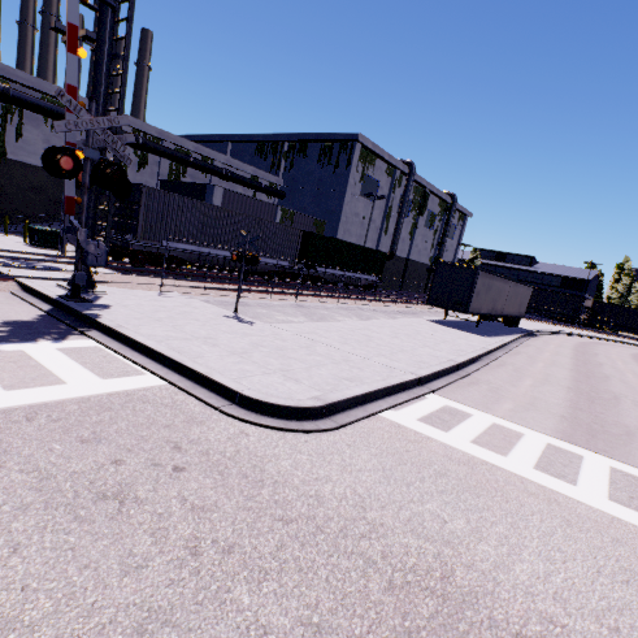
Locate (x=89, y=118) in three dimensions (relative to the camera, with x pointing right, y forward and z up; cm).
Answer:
(-570, 1028, 492)

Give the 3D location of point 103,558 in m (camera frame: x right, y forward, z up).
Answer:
(-1.75, 3.19, -1.94)

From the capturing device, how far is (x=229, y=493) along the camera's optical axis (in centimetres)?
444

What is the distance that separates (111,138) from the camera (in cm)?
1083

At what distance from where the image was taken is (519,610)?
3.69 metres

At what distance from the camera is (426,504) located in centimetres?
512

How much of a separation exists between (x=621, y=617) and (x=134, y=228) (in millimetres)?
21248

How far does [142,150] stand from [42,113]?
7.79 metres

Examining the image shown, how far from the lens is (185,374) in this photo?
25.0 feet

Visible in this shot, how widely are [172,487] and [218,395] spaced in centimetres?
276

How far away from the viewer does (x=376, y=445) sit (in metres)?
6.57

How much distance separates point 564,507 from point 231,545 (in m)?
4.80

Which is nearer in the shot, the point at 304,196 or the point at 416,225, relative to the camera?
the point at 304,196

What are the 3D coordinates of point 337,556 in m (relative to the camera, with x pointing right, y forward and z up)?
(0.17, 3.83, -2.26)

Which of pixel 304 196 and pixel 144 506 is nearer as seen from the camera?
pixel 144 506

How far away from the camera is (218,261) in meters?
24.2

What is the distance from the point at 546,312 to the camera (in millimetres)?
62206

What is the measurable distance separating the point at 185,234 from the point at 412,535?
810 inches

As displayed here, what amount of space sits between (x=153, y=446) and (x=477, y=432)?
6122 millimetres

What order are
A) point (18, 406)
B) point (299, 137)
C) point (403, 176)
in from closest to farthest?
point (18, 406) < point (299, 137) < point (403, 176)

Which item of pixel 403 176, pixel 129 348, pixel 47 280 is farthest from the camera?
pixel 403 176

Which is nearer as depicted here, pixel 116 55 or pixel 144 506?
pixel 144 506

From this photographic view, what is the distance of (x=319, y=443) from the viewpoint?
20.2 ft
